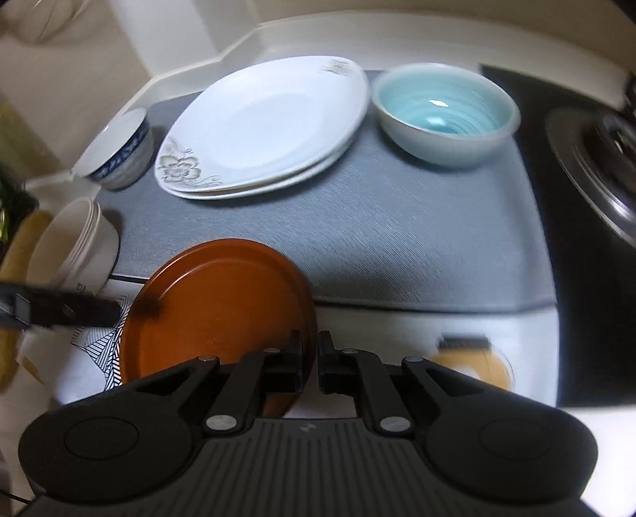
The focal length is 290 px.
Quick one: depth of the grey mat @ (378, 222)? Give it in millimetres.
203mm
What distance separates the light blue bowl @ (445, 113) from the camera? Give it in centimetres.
23.0cm
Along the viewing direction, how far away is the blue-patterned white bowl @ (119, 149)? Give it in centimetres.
25.7cm
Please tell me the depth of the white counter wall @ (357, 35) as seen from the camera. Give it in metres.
0.367m
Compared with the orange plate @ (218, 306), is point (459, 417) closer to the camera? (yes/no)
yes
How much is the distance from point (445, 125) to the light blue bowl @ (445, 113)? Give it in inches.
0.5in
